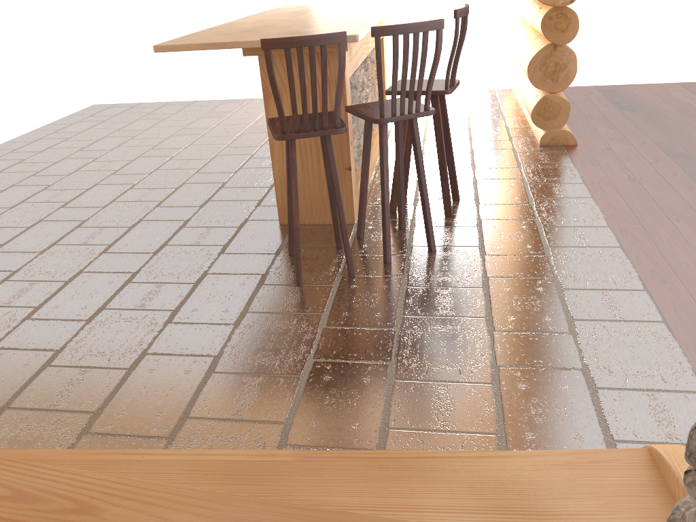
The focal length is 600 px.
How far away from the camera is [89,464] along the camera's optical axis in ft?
6.48

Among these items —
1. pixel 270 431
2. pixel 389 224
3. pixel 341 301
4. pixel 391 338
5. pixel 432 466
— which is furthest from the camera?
pixel 389 224

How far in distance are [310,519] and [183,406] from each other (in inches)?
49.4

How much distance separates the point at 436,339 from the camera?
111 inches

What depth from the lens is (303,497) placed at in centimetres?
180

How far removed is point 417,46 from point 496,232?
4.43ft

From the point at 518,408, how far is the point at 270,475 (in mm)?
1038

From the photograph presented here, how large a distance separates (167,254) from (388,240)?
145 centimetres

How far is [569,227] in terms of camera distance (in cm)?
385

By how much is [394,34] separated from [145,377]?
2019mm

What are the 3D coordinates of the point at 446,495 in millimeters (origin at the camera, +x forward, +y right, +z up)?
(1766, 290, -688)

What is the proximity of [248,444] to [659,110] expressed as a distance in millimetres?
5881

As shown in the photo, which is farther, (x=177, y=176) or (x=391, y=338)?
(x=177, y=176)

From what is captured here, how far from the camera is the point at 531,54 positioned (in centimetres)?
527

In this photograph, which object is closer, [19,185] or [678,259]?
[678,259]

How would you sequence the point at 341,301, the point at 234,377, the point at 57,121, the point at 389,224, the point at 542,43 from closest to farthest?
1. the point at 234,377
2. the point at 341,301
3. the point at 389,224
4. the point at 542,43
5. the point at 57,121

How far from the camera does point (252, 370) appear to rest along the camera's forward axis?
271 cm

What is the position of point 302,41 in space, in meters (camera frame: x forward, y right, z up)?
(2.79, -0.21, 1.02)

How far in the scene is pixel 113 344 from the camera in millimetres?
2980

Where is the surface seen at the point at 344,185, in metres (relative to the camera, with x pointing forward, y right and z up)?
(4.02, -0.02, 0.51)

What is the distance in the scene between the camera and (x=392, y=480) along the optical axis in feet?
6.00

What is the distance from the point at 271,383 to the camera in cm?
261
